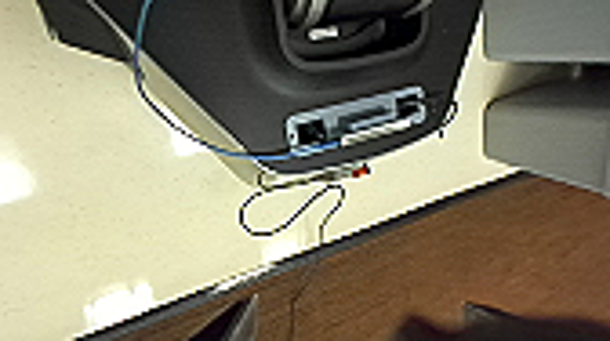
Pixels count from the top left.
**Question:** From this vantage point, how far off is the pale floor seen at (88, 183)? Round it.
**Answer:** roughly 0.66 m

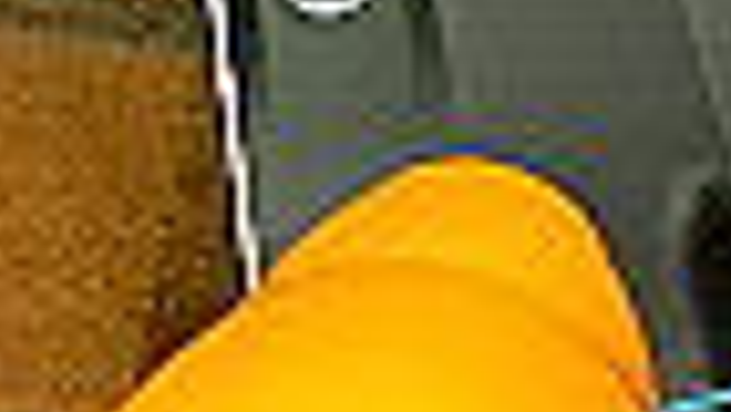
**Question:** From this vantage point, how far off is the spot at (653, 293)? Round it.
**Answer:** roughly 0.42 m

